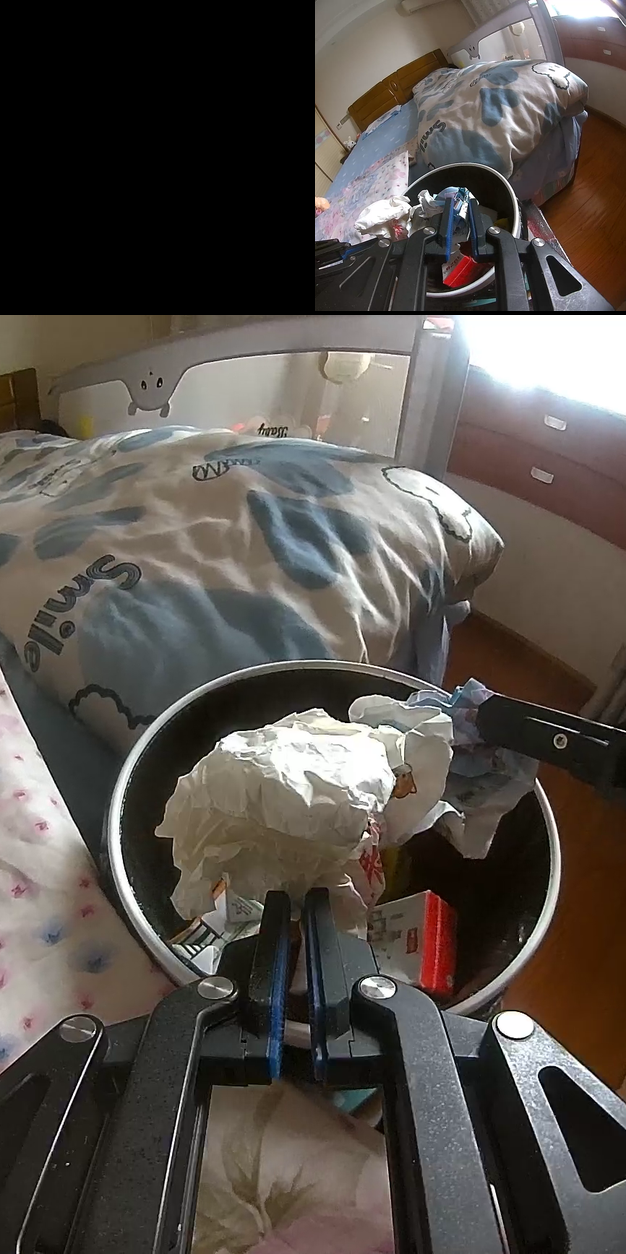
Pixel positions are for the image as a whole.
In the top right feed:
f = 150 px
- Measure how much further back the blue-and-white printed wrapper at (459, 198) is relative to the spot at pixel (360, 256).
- Roughly 7.9 cm.
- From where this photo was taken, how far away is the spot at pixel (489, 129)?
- Roughly 32.3 cm.
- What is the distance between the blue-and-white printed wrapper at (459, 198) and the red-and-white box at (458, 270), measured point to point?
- Roughly 10.6 cm.
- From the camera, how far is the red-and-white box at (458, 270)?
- Roughly 14.1 cm.
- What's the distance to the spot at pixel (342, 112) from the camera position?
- Roughly 173.3 cm.
